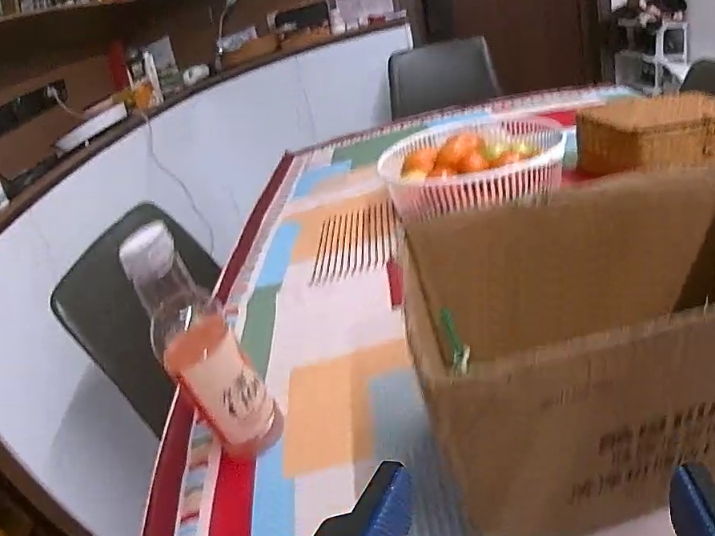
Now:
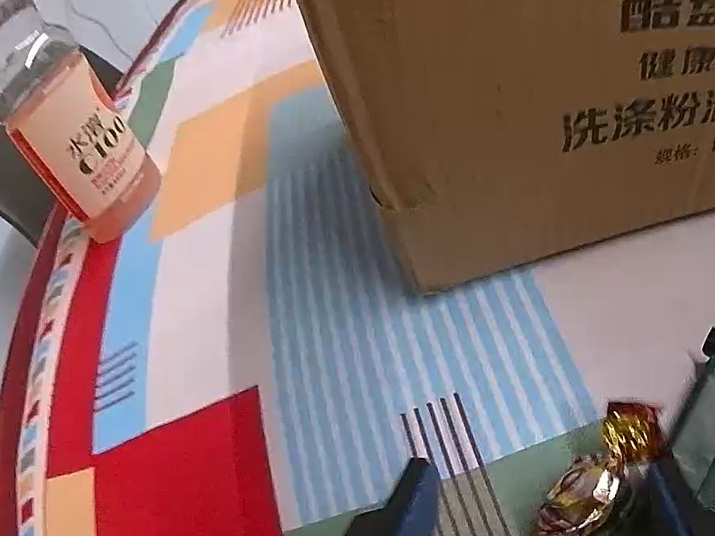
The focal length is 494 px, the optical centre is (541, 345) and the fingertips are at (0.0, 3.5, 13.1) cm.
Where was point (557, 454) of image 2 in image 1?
out of view
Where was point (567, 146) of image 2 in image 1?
[572, 501]
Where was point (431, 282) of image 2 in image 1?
out of view
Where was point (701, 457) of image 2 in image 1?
out of view
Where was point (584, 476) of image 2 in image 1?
out of view
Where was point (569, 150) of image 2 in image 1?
[573, 502]
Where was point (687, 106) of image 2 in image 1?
[641, 468]
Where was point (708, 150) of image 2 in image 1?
[658, 483]
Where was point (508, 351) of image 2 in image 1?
out of view
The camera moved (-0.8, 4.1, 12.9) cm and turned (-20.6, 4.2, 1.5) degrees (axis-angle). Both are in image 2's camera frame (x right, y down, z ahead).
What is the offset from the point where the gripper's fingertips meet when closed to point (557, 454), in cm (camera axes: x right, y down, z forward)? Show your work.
Match in image 1: out of view, so can't triangulate
Estimated depth ≈ 14.2 cm
Right of the camera = (x − centre x) × depth / focal length = (557 − 541) × 14.2 / 494 = 0.5 cm
Down from the camera = (y − centre y) × depth / focal length = (454 − 345) × 14.2 / 494 = 3.1 cm
Offset = (right, down, depth) − fingertips = (0.5, 3.1, 14.2) − (0.0, 3.5, 13.1) = (0.5, -0.4, 1.1) cm
Between the fingers? maybe
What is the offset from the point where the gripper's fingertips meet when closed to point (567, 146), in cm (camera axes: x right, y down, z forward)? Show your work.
Match in image 1: (572, 501)
Lens distortion: too large to triangulate
Estimated depth ≈ 12.6 cm
Right of the camera ≈ 0.7 cm
Down from the camera ≈ -5.4 cm
Offset = (right, down, depth) − fingertips = (0.7, -5.4, 12.6) − (0.0, 3.5, 13.1) = (0.7, -8.9, -0.5) cm
Between the fingers? no
